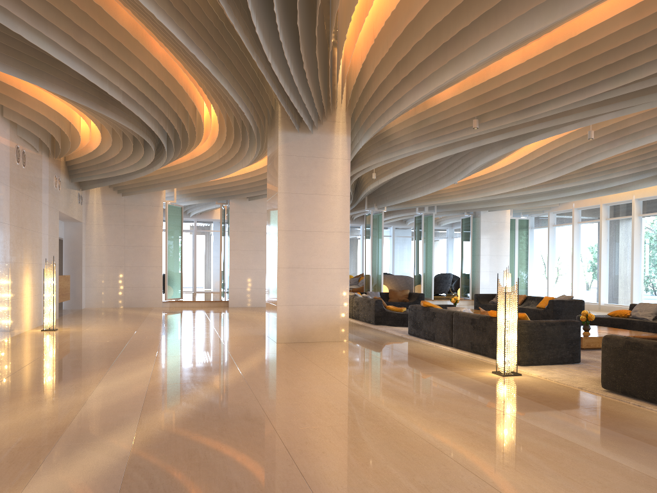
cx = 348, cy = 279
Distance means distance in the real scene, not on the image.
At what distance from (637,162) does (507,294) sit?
307 inches

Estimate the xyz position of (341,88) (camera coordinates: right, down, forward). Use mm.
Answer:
(-123, -3259, 9709)

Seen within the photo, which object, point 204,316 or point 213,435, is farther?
point 204,316

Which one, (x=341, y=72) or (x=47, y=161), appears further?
(x=47, y=161)

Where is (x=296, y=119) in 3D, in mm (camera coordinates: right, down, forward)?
(-821, -2555, 9073)

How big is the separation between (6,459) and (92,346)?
552 centimetres

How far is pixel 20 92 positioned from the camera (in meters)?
9.02

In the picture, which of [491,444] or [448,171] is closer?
[491,444]

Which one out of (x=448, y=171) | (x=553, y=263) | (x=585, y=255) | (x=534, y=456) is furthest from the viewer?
(x=553, y=263)

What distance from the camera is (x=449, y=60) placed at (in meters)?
6.77

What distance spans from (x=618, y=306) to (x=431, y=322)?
10.8m

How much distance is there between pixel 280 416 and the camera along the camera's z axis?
4.67m

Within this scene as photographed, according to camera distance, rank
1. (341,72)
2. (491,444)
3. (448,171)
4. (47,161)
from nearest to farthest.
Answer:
(491,444) < (341,72) < (47,161) < (448,171)

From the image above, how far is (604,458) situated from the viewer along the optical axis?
145 inches

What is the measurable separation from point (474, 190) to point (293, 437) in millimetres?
14124

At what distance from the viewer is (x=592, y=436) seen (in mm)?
4188

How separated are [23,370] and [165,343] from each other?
275 centimetres

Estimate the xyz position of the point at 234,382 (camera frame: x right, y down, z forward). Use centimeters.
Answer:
(-121, 110, 607)

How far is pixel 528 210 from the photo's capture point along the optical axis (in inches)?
861

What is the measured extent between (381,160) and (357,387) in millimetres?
6939

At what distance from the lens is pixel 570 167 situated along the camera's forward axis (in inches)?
505

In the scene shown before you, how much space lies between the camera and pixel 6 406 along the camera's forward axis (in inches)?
194

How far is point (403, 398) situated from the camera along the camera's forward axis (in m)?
5.38
